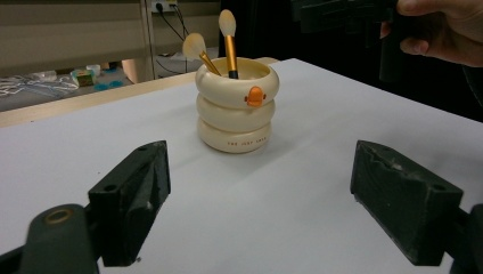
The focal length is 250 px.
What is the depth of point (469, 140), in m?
0.399
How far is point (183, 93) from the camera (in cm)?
46.0
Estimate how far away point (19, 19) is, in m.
1.206
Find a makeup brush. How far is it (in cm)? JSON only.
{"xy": [194, 43], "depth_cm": 28.5}
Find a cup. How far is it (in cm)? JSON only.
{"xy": [235, 102], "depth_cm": 27.4}
